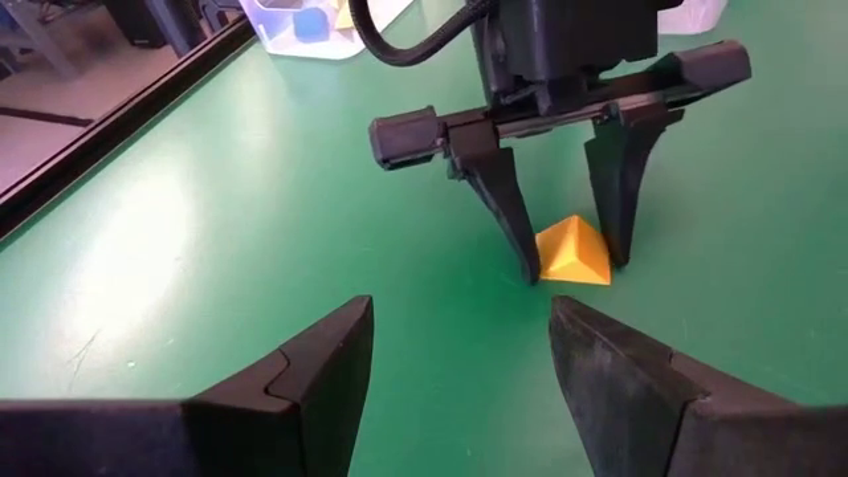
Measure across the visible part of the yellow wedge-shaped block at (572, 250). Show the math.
Physical span ≈ 3.4 cm
Edge pixels: (568, 219), (577, 282)
Span in pixels = √((577 − 568)² + (282 − 219)²) = 64 px
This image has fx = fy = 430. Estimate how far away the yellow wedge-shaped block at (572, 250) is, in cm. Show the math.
Depth = focal length × physical span ÷ span in pixels = 430 × 3.4 ÷ 64 = 22.8 cm
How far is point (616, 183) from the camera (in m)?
0.21
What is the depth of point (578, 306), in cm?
9.9
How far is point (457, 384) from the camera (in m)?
0.20
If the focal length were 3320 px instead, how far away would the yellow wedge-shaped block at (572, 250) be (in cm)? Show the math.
Depth = focal length × physical span ÷ span in pixels = 3320 × 3.4 ÷ 64 = 176.4 cm
